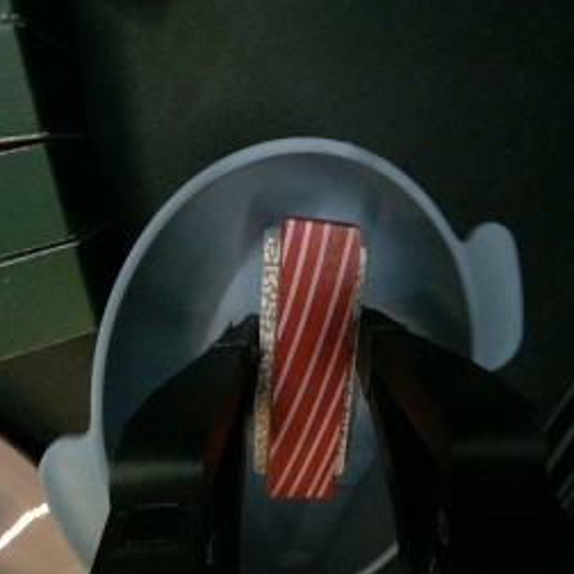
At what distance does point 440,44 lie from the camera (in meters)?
0.15

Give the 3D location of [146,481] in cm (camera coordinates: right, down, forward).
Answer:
(-2.8, 2.9, 7.0)

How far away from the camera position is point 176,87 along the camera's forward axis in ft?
0.44

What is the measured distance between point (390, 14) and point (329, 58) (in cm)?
2.8

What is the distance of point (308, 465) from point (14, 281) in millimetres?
103

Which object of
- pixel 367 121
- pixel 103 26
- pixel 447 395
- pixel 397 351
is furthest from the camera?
pixel 367 121

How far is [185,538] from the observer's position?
67 mm

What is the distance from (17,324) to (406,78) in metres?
0.15

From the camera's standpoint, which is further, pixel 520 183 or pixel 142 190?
pixel 520 183

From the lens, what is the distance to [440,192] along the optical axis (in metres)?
0.16

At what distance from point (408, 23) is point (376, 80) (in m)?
0.02

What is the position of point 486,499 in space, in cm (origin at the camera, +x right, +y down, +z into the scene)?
(3.9, 3.1, 6.9)

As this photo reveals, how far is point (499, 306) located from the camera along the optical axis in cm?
12.2

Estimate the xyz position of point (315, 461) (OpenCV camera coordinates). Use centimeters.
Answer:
(1.0, 4.7, 13.0)

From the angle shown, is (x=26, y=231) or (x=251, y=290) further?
(x=251, y=290)

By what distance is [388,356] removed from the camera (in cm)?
10.3

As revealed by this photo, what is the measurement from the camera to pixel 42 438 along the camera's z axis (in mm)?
151

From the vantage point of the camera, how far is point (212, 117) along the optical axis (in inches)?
5.40

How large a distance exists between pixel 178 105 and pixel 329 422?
0.10 metres

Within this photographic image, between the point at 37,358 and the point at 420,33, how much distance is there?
18.5 cm

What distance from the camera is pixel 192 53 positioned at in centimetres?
13.1

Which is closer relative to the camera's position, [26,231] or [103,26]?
[26,231]

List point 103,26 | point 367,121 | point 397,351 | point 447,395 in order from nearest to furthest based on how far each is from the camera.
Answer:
point 447,395 → point 397,351 → point 103,26 → point 367,121
